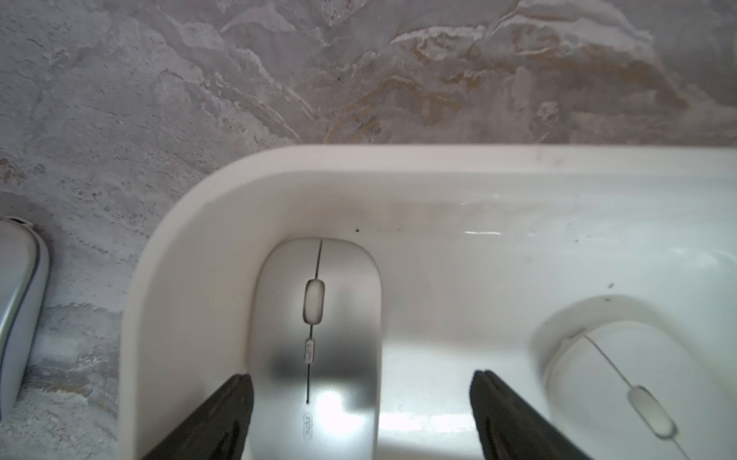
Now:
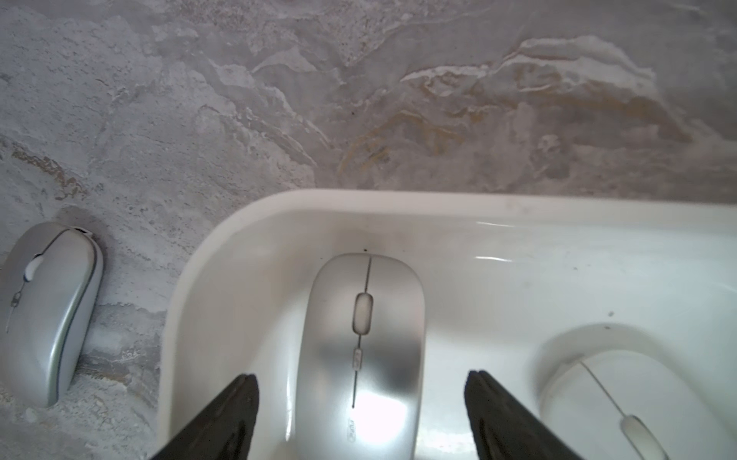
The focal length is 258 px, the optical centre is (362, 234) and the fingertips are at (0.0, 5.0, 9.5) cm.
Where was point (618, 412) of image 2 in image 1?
[625, 383]
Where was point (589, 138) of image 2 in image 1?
[589, 105]
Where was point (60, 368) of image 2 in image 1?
[3, 383]
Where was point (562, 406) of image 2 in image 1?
[569, 383]
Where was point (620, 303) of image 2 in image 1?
[620, 275]
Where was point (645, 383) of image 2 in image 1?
[649, 353]
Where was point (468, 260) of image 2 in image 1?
[459, 235]
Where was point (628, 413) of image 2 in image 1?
[635, 384]
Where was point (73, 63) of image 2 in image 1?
out of view
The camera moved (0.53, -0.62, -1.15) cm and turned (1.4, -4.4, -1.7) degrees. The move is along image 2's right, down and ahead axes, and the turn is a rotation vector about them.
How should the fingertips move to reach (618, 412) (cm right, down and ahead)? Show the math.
In image 1: (625, 383)
Lens distortion: small
Without the rotation = (625, 383) rotated by (-1.4, 4.4, 1.7) degrees = (668, 414)
Shift in x = 668 - 618 = 50 px
Pixels from centre = 668 - 362 = 306 px
Depth = (focal length · move right - pixels from centre · move ahead) / shift = (258 · 0.53 - 306 · (-1.15)) / 50 = (136.74 - (-351.9)) / 50 = 488.64 / 50 = 9.8 cm
Right of the camera ≈ 9.8 cm
Down from the camera ≈ 6.3 cm
Offset = (right, down, depth) - fingertips = (9.8, 6.3, 9.8) - (0.0, 5.0, 9.5) = (9.8, 1.3, 0.3) cm
Between the fingers? no
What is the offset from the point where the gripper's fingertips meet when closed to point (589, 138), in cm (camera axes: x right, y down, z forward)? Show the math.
In image 1: (589, 105)
Lens distortion: small
Without the rotation = (589, 105) rotated by (-1.4, 4.4, 1.7) degrees = (628, 111)
Shift in x = 628 - 589 = 39 px
Pixels from centre = 628 - 362 = 266 px
Depth = (focal length · move right - pixels from centre · move ahead) / shift = (258 · 0.53 - 266 · (-1.15)) / 39 = (136.74 - (-305.9)) / 39 = 442.64 / 39 = 11.3 cm
Right of the camera ≈ 10.0 cm
Down from the camera ≈ -4.0 cm
Offset = (right, down, depth) - fingertips = (10.0, -4.0, 11.3) - (0.0, 5.0, 9.5) = (10.0, -9.0, 1.8) cm
Between the fingers? no
